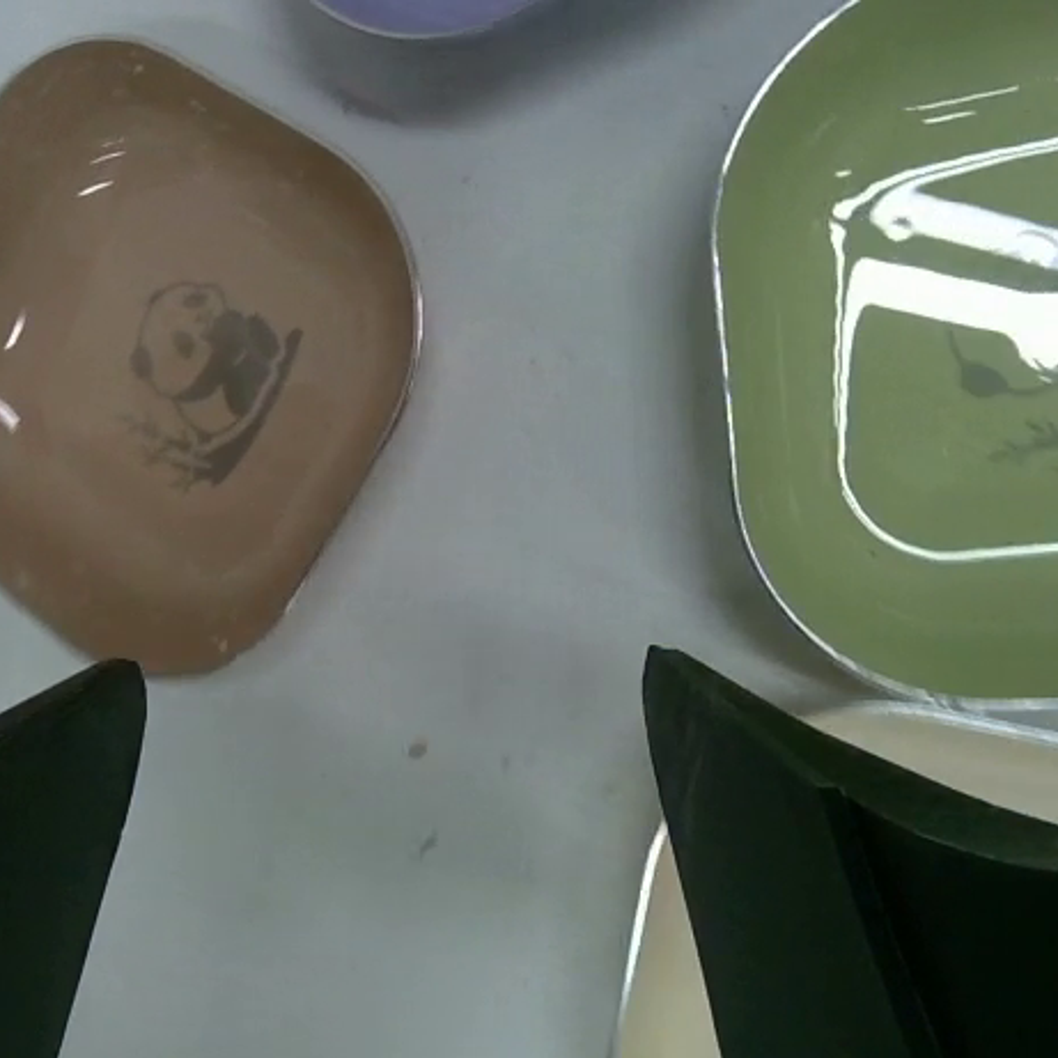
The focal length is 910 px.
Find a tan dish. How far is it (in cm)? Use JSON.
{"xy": [152, 343], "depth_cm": 26.1}
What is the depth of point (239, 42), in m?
0.25
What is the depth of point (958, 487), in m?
0.20
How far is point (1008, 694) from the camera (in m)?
0.18
